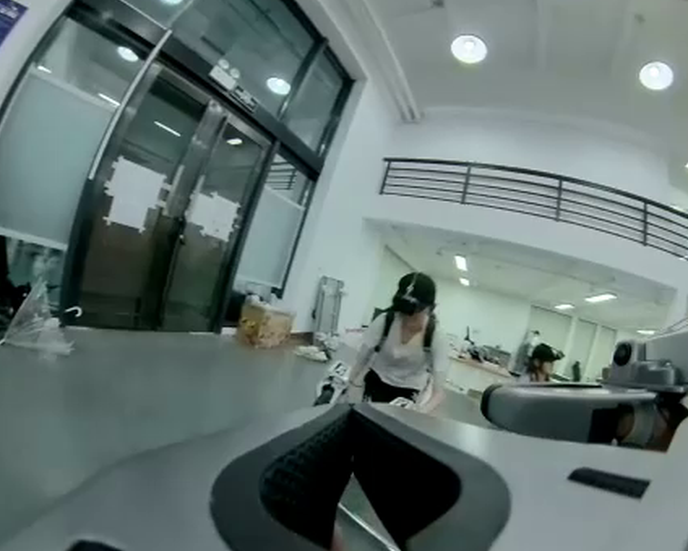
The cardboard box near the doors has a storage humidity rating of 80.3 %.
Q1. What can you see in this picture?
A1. My gripper is in the foreground of a bright, high-ceilinged indoor space, with a person in a black cap and white top ahead, glass doors on the left and a balcony above.

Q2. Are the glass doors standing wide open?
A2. No, the glass doors are closed.

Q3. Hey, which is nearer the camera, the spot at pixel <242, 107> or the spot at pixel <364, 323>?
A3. spot at pixel <242, 107>

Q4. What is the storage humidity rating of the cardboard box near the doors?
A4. Its storage humidity rating is 80.3 %.

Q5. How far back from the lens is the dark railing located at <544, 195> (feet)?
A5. 10.2

